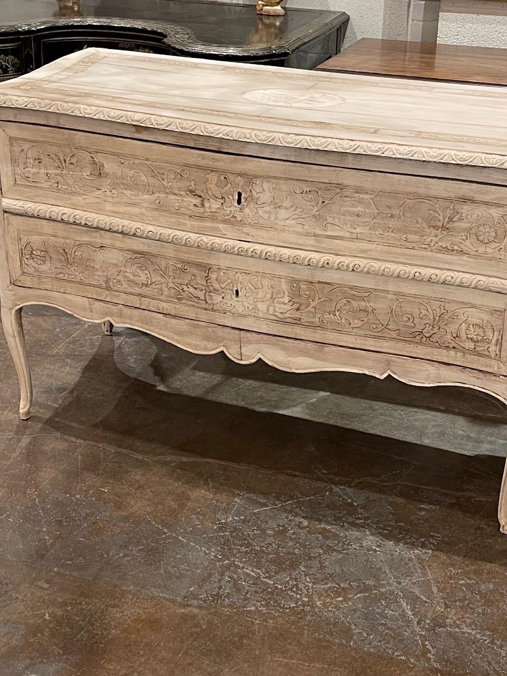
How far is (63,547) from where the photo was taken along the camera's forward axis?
2283 millimetres

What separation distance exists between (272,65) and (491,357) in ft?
4.75

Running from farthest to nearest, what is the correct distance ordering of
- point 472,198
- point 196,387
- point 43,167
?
point 196,387, point 43,167, point 472,198

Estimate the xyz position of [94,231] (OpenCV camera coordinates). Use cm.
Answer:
(-40, -27, 241)

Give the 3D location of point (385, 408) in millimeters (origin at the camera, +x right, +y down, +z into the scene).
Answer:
(399, 212, 2885)

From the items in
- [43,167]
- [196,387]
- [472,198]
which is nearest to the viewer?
[472,198]

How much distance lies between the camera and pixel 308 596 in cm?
214

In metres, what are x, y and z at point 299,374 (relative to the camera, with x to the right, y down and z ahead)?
(0.15, 0.12, 3.11)

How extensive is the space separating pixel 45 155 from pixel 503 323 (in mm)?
1186

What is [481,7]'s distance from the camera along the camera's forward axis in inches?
135

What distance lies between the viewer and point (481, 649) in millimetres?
1997

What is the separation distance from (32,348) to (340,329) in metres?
1.34

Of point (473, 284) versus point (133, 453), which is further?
point (133, 453)

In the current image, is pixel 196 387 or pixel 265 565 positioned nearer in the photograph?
pixel 265 565

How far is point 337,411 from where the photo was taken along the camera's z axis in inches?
113

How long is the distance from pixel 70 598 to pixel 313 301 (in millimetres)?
859

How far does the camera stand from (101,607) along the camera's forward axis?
6.90 ft

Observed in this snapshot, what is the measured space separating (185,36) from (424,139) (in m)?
1.55

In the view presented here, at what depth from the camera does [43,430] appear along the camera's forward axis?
2.75 metres

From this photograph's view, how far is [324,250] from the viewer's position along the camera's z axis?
2.18 m

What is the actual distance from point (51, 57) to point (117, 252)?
4.96 feet

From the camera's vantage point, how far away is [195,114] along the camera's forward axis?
2.20 meters
